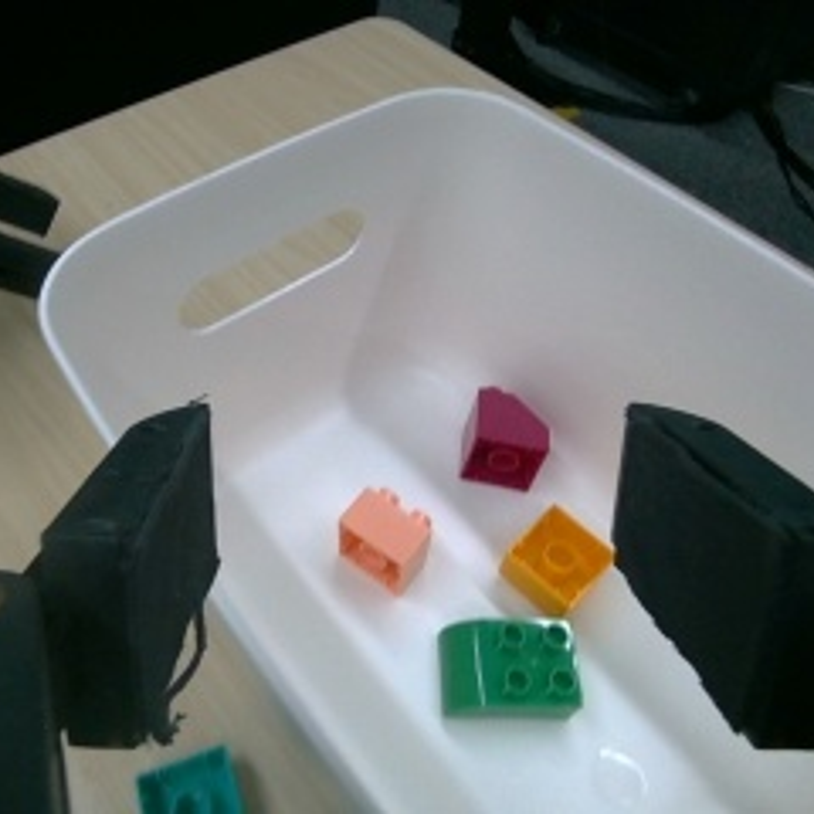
Tell me if the orange plastic studded brick at (561, 554) is wider than 8 cm.
no

